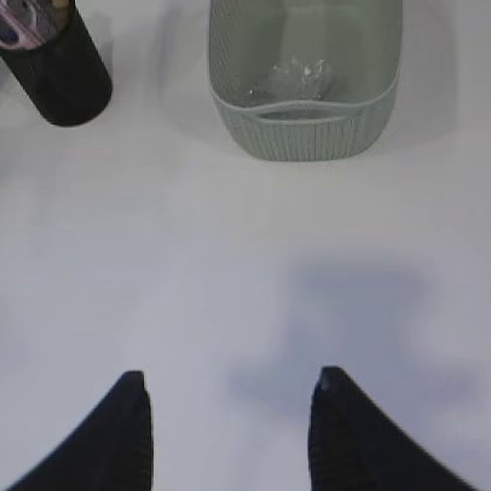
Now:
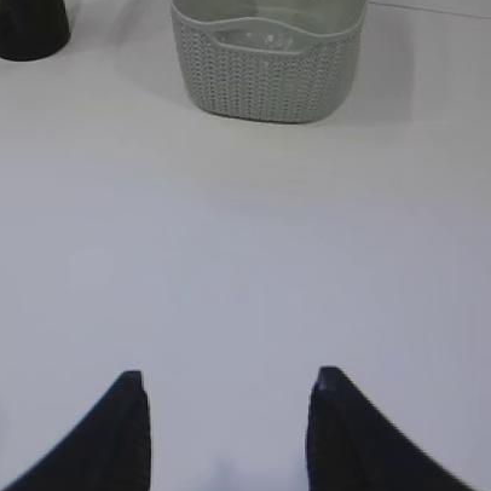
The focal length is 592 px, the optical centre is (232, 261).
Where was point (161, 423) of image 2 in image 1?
[270, 490]
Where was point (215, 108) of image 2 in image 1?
[264, 157]
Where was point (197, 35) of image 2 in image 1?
[241, 117]
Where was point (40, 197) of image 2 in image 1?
[127, 281]
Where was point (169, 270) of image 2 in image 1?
[251, 342]
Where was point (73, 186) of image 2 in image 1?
[152, 265]
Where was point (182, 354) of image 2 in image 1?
[275, 425]
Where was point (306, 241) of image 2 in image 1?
[368, 294]
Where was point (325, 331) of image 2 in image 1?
[395, 388]
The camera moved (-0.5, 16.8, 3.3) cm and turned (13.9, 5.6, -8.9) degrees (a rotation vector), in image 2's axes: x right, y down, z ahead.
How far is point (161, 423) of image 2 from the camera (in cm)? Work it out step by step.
In image 1: (270, 490)
Lens distortion: small
Corrected for the turn = (270, 490) rotated by (-13.9, -5.6, 8.9) degrees = (160, 675)
Shift in y = 675 - 423 = 252 px
Pixels from centre = 675 - 261 = 414 px
Depth = (focal length · move down - pixels from centre · move ahead) / shift = (592 · 16.8 - 414 · 3.3) / 252 = (9945.6 - 1366.2) / 252 = 8579.4 / 252 = 34.0 cm
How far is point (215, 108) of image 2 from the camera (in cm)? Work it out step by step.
In image 1: (264, 157)
Lens distortion: small
Corrected for the turn = (264, 157) rotated by (-13.9, -5.6, 8.9) degrees = (210, 303)
Shift in y = 303 - 108 = 195 px
Pixels from centre = 303 - 261 = 42 px
Depth = (focal length · move down - pixels from centre · move ahead) / shift = (592 · 16.8 - 42 · 3.3) / 195 = (9945.6 - 138.6) / 195 = 9807 / 195 = 50.3 cm
